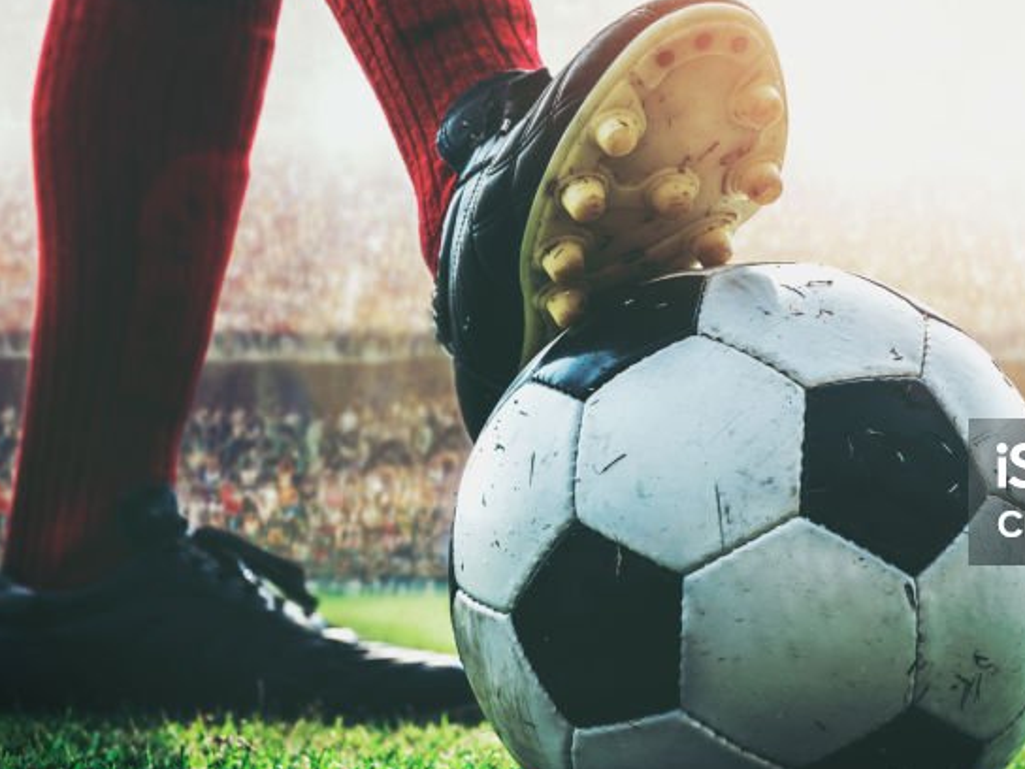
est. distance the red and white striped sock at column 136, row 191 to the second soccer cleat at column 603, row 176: 331 mm
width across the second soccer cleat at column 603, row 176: 94 mm
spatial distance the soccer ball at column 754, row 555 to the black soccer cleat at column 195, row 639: 405 mm
